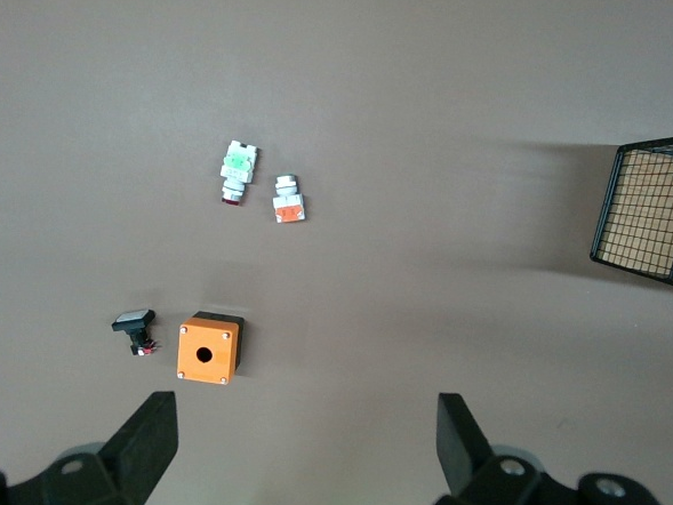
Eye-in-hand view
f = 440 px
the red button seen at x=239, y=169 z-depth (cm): 59.0
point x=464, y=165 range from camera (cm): 59.8
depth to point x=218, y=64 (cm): 59.2
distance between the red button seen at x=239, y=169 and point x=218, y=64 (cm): 14.6
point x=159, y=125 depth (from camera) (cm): 60.8
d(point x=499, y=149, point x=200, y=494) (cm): 68.5
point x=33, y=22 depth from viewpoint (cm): 59.4
